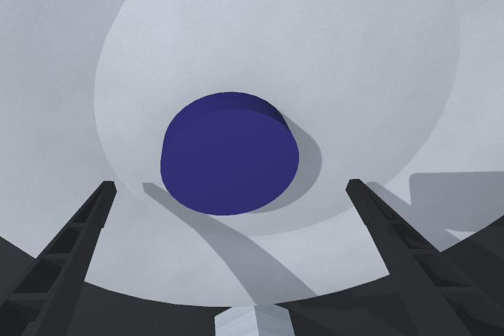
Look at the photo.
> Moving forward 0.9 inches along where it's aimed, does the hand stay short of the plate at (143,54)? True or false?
False.
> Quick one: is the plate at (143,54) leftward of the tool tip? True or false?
True.
